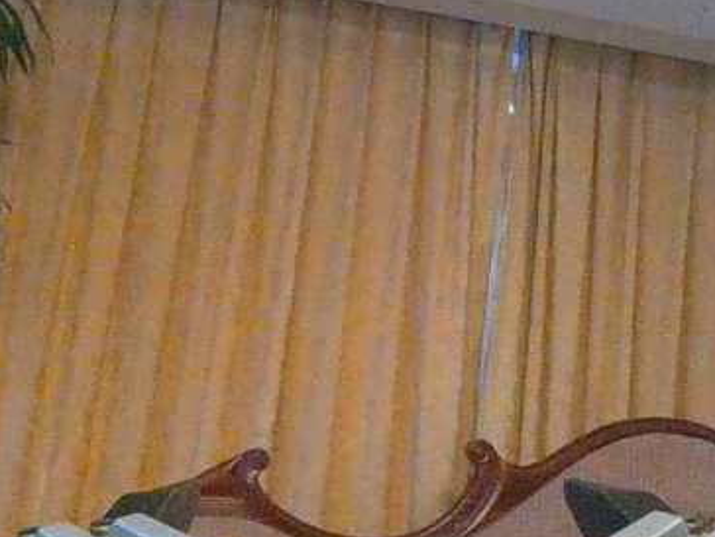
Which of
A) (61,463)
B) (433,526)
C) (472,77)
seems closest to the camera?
(433,526)

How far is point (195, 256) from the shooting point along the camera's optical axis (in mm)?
2387

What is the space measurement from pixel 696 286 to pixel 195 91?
180.0cm

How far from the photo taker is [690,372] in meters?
2.613

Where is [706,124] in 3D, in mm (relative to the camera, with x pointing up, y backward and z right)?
(505, -2774, 1231)

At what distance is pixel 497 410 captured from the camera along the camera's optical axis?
2.450 metres

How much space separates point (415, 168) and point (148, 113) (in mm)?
865

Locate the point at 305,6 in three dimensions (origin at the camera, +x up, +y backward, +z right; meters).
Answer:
(0.854, -2.580, -0.172)

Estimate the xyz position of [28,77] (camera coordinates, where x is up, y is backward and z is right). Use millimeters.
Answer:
(582, -2377, -1008)

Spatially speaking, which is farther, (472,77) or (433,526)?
(472,77)

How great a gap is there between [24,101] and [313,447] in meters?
1.386

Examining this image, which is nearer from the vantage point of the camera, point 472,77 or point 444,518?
point 444,518

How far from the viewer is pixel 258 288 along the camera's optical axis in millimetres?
2401

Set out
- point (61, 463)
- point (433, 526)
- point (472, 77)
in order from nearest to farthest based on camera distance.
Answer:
point (433, 526), point (61, 463), point (472, 77)

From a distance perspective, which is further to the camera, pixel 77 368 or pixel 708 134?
pixel 708 134

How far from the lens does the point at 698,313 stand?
2653mm

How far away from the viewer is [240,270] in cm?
240.2

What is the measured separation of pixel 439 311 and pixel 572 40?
1077 millimetres

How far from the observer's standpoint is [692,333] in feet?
8.652

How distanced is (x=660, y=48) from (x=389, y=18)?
3.029 feet

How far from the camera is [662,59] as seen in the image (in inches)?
109.76

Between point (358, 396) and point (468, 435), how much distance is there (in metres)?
0.372

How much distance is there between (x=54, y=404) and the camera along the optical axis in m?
2.255
